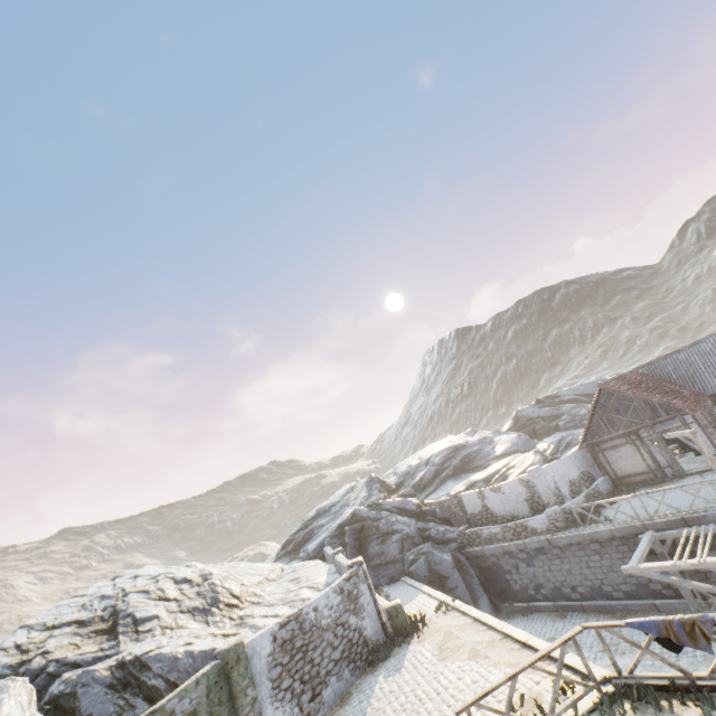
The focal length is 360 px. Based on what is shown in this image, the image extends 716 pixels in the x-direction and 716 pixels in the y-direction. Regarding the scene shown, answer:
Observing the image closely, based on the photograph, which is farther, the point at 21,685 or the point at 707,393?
the point at 707,393

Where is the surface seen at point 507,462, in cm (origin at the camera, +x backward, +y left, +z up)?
(-3020, -1260, -882)

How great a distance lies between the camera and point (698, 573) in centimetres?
1417

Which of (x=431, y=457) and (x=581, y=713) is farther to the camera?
(x=431, y=457)

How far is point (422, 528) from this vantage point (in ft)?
79.4

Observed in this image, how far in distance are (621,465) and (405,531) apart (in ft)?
44.6

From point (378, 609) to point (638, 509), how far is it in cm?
1322

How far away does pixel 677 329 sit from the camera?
69.1 m

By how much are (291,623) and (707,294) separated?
99.2m

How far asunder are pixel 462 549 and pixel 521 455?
9383 millimetres

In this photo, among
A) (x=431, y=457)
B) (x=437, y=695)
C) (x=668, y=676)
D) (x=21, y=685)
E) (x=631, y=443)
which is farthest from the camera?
(x=431, y=457)

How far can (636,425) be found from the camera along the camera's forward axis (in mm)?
20141

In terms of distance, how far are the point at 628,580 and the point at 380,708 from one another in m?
12.6

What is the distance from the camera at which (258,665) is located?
35.7 feet

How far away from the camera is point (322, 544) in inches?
1069

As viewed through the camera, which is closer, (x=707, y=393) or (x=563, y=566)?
(x=563, y=566)

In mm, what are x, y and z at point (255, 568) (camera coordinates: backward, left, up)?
(-26109, 7466, -15380)

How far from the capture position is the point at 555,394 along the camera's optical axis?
137 feet

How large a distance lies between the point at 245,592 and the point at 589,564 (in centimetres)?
1748

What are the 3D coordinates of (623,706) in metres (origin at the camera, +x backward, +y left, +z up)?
(-7.13, -5.29, -6.94)

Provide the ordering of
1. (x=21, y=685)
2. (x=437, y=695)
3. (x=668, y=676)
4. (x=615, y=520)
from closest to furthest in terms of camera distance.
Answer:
(x=668, y=676) → (x=437, y=695) → (x=21, y=685) → (x=615, y=520)

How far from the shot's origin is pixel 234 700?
10.0 m

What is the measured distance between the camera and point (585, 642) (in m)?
15.0
